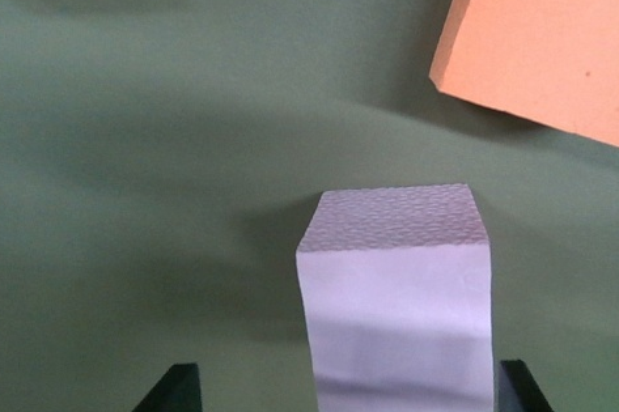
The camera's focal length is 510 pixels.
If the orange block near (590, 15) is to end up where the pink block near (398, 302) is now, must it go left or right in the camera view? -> Left
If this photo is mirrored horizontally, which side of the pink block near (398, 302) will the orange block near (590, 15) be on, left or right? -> Left
